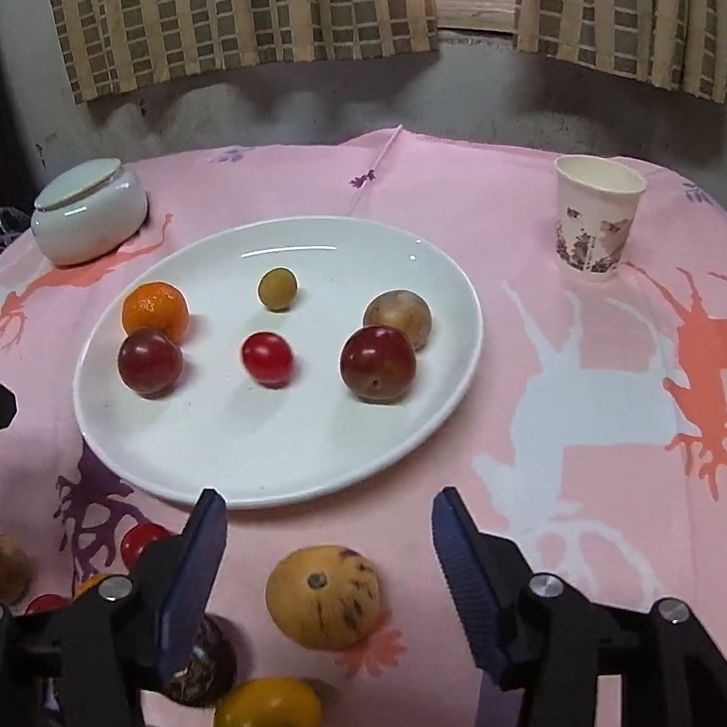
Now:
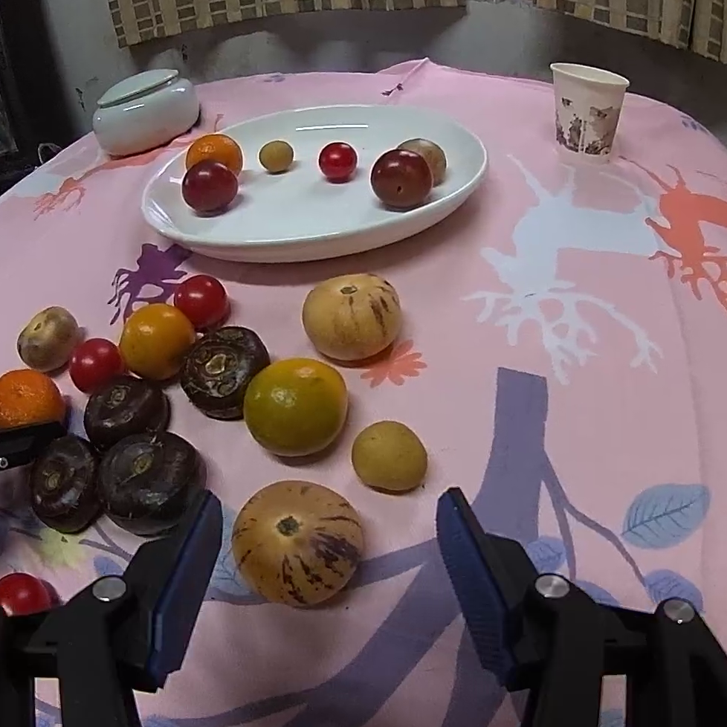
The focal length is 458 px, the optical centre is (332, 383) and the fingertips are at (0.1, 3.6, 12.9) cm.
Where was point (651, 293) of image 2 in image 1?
[664, 503]
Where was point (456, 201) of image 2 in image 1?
[446, 411]
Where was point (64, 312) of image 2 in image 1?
[8, 544]
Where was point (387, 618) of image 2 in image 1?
out of view
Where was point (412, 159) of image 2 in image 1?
[392, 340]
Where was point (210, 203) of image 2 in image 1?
[153, 384]
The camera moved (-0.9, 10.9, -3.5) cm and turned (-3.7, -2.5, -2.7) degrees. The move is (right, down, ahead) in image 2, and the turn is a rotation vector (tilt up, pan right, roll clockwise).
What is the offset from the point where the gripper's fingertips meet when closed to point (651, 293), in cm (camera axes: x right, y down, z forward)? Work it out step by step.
Match in image 1: (664, 503)
Lens distortion: too large to triangulate
Depth ≈ 21.1 cm
Right of the camera ≈ 18.2 cm
Down from the camera ≈ -5.1 cm
From the fingertips = (right, down, depth) − fingertips = (18.2, -5.1, 21.1) − (0.1, 3.6, 12.9) = (18.1, -8.7, 8.2) cm
Between the fingers? no
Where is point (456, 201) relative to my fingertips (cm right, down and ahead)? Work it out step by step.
Match in image 1: (446, 411)
Lens distortion: too large to triangulate
Depth ≈ 24.2 cm
Right of the camera ≈ 7.1 cm
Down from the camera ≈ -10.5 cm
From the fingertips = (right, down, depth) − fingertips = (7.1, -10.5, 24.2) − (0.1, 3.6, 12.9) = (7.0, -14.1, 11.3) cm
Between the fingers? no
